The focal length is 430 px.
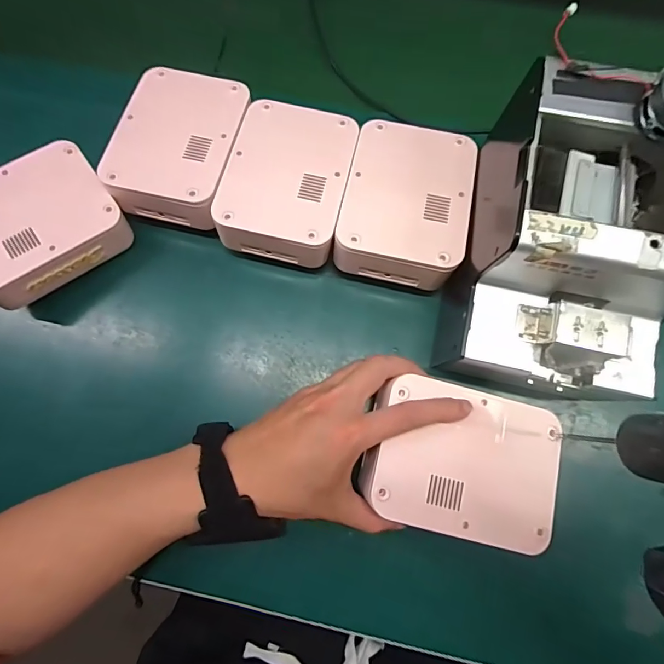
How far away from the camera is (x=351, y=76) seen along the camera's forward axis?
550 mm

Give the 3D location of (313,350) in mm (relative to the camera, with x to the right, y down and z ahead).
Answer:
(-17, 15, 373)

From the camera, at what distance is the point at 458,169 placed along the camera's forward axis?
1.153ft

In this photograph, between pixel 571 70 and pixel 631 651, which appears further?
pixel 631 651

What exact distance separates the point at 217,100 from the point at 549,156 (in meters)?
0.261

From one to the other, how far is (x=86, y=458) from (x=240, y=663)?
218 millimetres

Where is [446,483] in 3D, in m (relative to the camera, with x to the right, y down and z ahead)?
(0.077, 0.102, 0.304)

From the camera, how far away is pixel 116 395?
0.371m

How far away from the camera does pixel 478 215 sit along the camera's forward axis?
1.100 ft

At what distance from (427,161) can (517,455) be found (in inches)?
9.22

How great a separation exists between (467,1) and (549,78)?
0.383 meters

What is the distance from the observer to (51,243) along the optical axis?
32.5cm

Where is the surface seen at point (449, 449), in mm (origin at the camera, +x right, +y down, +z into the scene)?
(80, 80, 308)

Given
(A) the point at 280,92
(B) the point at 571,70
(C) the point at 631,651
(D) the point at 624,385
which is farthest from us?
(A) the point at 280,92

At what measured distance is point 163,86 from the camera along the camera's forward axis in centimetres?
35.8

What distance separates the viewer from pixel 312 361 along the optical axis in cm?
37.2

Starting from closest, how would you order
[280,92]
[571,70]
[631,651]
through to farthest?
[571,70] → [631,651] → [280,92]

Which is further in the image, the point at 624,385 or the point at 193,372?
the point at 193,372

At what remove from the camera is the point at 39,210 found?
332mm

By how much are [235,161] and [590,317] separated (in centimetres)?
27.8

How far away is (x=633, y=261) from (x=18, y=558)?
15.61 inches

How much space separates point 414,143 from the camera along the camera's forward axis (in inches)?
14.10

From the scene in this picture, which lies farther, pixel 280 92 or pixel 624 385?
pixel 280 92
